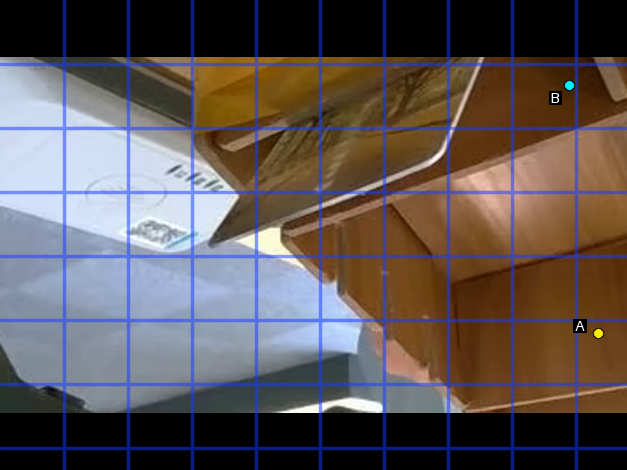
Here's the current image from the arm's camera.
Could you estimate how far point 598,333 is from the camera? 0.241 m.
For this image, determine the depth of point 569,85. 0.170 m.
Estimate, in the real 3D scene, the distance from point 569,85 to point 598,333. 0.106 m.
